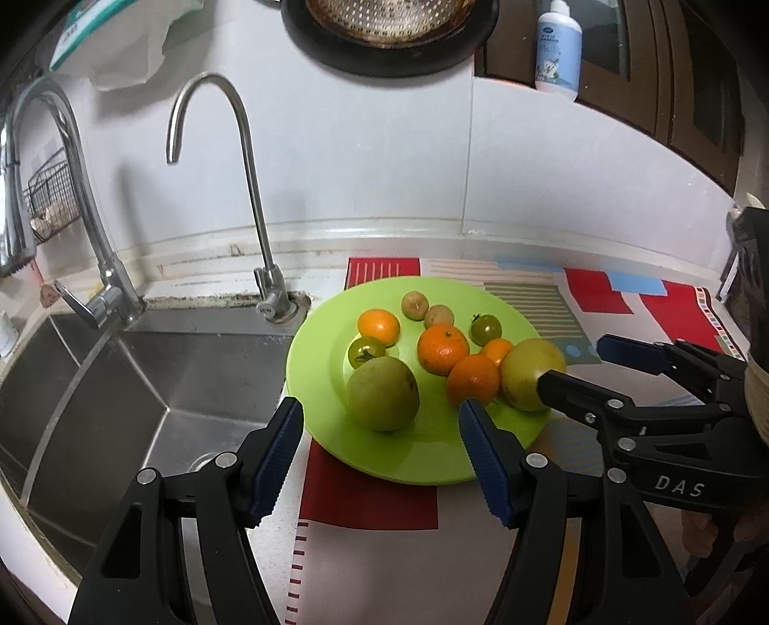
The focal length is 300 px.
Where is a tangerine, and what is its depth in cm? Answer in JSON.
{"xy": [441, 345], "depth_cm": 21.6}
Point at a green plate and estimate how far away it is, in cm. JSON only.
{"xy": [426, 452], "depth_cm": 17.4}
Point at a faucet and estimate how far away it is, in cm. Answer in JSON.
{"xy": [276, 306], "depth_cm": 29.1}
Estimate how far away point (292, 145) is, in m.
0.286
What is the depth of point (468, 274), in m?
0.345
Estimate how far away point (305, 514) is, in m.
0.143
